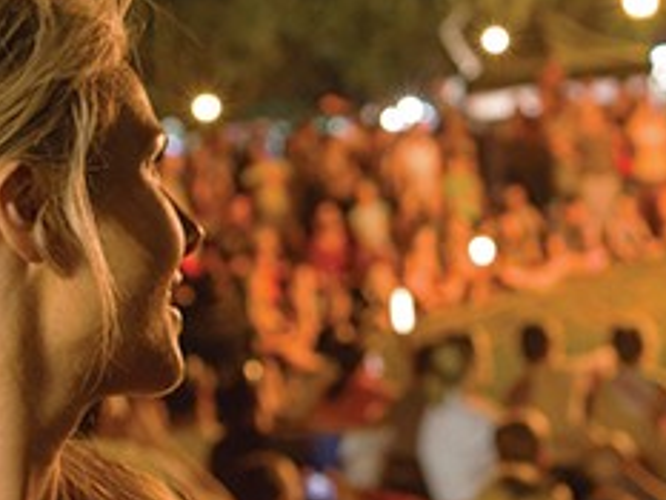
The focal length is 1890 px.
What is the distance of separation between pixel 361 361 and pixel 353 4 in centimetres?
1752

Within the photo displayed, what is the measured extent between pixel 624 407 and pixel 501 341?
635 cm

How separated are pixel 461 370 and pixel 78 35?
6585mm

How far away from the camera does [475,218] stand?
1827 centimetres

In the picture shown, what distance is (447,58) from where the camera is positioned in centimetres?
2895

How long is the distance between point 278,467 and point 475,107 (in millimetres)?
21274

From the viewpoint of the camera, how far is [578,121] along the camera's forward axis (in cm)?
2061

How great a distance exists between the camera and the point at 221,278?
32.1 ft

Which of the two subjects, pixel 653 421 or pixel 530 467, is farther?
pixel 653 421

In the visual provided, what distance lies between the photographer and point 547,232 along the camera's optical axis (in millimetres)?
20102

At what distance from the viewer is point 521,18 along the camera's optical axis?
26.4 meters

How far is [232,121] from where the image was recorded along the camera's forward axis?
101 ft

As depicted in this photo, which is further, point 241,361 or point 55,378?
point 241,361

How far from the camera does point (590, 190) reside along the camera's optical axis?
19.8 metres

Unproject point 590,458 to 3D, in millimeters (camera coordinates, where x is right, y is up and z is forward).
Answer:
(1059, -858, 7709)

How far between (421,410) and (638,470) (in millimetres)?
995

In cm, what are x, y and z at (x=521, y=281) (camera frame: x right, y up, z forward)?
(184, -31, 1832)

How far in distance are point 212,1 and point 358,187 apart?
8.17m

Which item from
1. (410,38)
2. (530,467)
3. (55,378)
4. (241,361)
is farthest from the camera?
(410,38)

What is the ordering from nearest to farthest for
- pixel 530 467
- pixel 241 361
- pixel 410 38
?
1. pixel 530 467
2. pixel 241 361
3. pixel 410 38

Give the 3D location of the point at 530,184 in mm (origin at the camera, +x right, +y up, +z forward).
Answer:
(2205, 734, 21090)

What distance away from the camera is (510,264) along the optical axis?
18.8 m

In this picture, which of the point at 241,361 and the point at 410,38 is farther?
the point at 410,38
